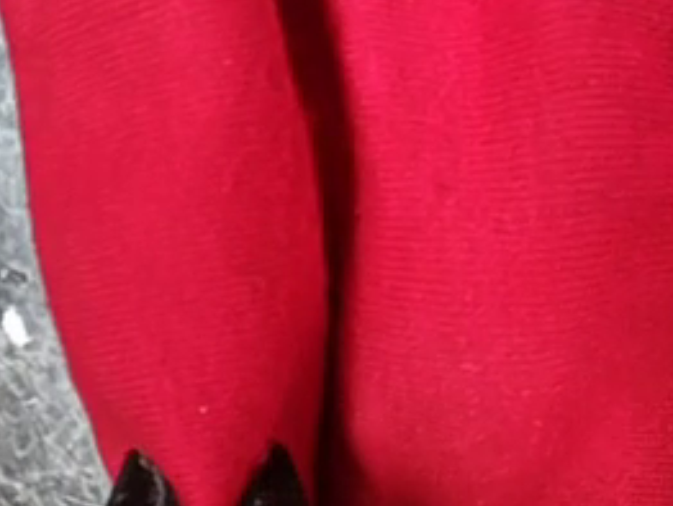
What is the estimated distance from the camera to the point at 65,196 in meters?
0.080

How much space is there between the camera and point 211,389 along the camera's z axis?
7.4 centimetres

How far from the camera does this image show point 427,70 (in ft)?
0.276

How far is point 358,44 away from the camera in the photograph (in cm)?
8.5

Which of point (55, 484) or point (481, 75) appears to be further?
point (55, 484)

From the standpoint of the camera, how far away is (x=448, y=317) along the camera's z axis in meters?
0.085

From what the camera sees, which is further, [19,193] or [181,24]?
[19,193]

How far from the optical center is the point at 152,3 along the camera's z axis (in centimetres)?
7.2

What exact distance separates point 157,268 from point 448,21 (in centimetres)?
3.7

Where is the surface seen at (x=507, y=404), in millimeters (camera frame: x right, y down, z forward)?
(17, 15, 84)

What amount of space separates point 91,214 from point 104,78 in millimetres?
13

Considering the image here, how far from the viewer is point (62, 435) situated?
0.346 ft

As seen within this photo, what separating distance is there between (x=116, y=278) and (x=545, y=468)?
0.045 metres

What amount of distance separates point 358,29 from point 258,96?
0.016 m

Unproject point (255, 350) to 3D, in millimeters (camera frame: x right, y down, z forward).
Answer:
(-7, 8, 75)

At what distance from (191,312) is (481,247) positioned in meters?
0.028

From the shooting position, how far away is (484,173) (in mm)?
83

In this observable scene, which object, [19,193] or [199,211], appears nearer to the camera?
[199,211]

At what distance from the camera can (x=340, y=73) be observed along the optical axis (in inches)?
3.38

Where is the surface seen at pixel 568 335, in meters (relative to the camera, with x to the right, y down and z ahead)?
(0.022, 0.008, 0.082)
